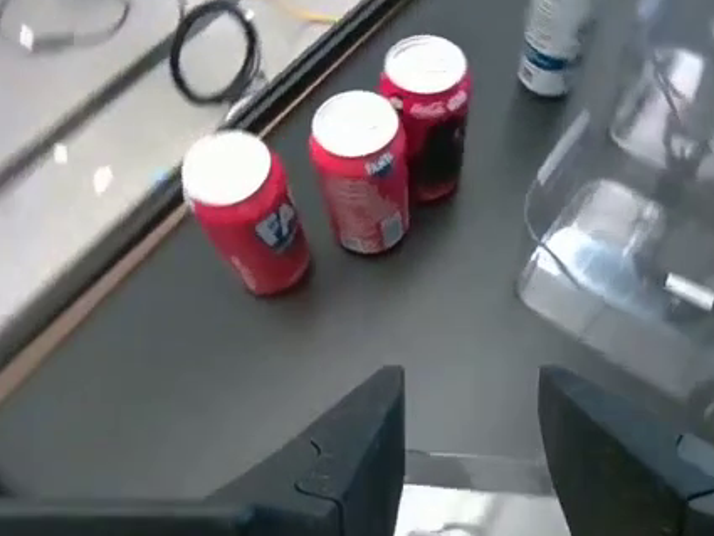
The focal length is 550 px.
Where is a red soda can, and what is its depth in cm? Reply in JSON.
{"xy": [425, 83], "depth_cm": 36.9}
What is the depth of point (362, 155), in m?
0.344
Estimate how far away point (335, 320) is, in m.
0.431
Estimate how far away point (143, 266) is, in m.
0.448
